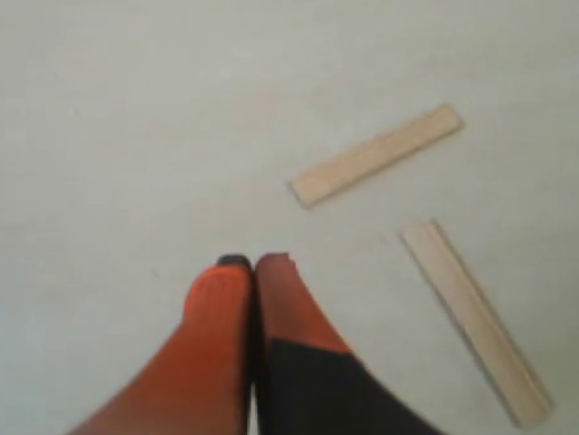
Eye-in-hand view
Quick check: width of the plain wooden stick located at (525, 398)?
roughly 2.0 cm
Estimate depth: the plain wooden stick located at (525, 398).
roughly 32.1 cm
